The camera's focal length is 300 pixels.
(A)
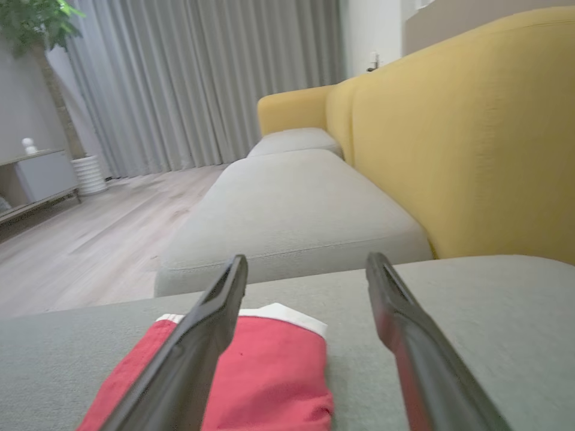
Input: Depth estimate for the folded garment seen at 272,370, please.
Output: Approximately 0.6 ft
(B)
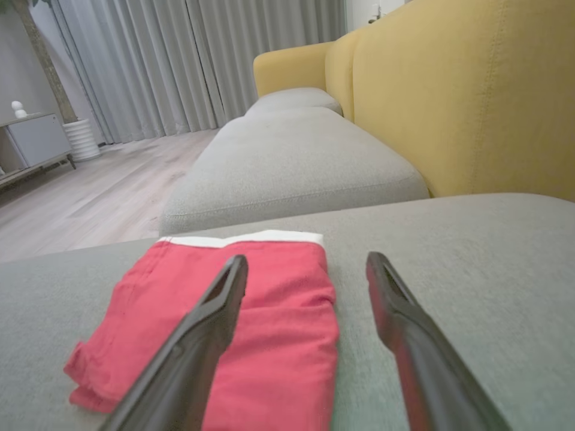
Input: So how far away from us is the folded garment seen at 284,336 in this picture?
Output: Approximately 0.6 ft
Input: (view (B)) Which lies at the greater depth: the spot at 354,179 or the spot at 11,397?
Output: The spot at 354,179
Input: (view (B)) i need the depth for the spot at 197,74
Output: Approximately 11.1 ft
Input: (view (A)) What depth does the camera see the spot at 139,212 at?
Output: Approximately 7.2 ft
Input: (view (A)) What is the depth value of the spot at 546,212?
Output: Approximately 1.5 ft
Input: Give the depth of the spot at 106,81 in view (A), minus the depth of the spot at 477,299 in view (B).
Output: 10.5 ft
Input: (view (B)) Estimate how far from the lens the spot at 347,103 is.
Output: Approximately 5.2 ft
